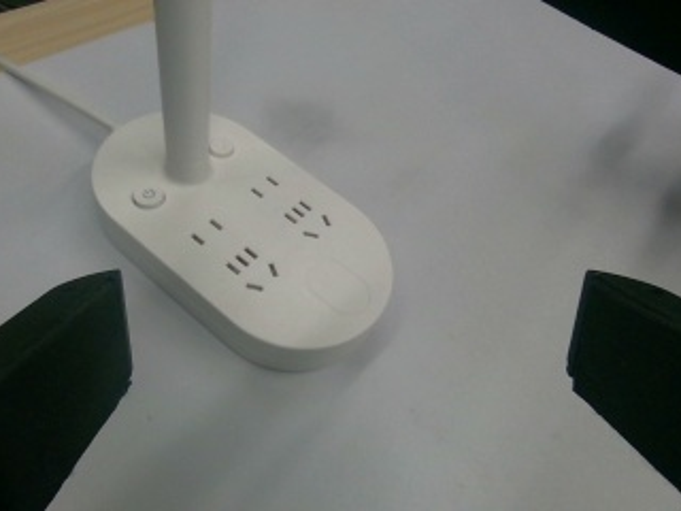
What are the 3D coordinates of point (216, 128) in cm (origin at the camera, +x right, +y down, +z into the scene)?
(-7.4, -7.5, 26.8)

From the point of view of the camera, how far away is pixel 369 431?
22.7 cm

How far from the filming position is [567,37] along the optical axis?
1.667ft

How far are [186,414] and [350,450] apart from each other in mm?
79

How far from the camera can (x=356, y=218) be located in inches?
10.20

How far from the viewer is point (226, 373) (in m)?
0.224

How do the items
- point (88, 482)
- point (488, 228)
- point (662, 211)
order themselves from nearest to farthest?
1. point (88, 482)
2. point (488, 228)
3. point (662, 211)

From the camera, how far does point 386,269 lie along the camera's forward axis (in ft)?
0.802

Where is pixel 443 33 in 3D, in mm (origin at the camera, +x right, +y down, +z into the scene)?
(99, -216, 455)

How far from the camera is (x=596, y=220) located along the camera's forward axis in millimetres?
356

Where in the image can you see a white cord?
(15, 69)

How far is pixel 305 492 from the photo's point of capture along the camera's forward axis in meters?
0.205

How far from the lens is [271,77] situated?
0.358 m

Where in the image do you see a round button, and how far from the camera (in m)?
(147, 196), 0.228 m

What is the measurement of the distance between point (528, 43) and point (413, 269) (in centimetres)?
33.0

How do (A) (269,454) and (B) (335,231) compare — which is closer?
(A) (269,454)

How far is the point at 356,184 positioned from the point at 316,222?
0.078m

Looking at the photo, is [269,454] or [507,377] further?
[507,377]
